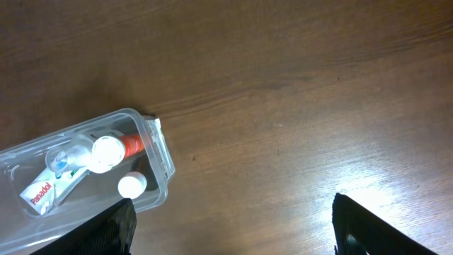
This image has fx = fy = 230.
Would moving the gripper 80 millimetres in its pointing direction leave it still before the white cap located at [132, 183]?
Yes
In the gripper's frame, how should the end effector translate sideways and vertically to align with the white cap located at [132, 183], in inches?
Left 4.5 inches and down 4.3 inches
